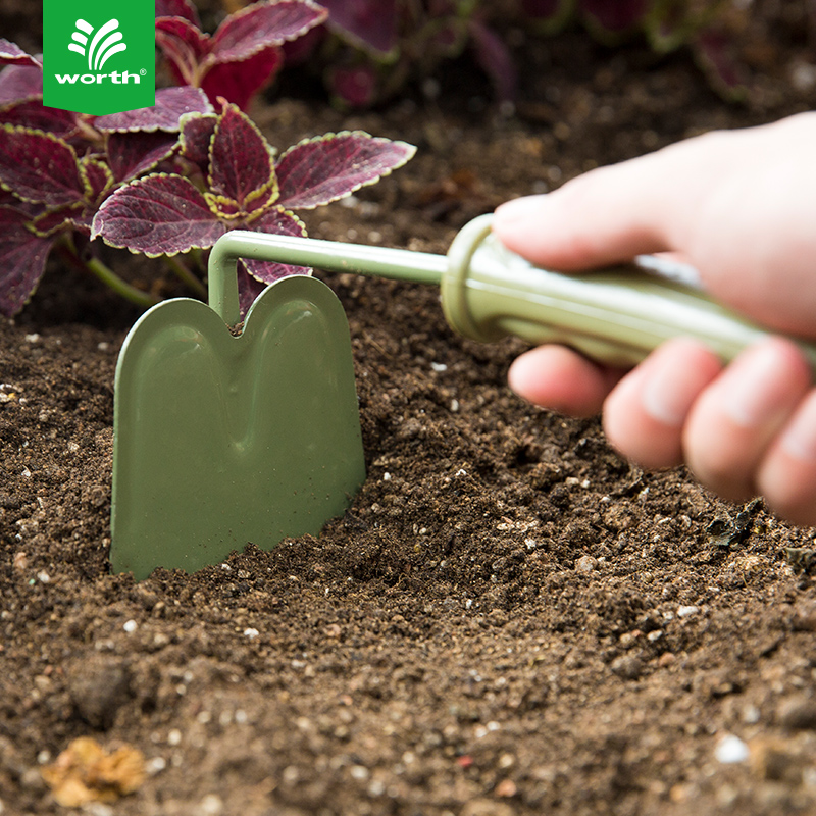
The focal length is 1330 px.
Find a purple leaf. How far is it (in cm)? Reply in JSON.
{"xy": [336, 166], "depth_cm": 47.4}
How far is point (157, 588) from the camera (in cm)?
40.6
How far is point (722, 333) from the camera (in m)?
0.35
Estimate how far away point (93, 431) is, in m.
0.46
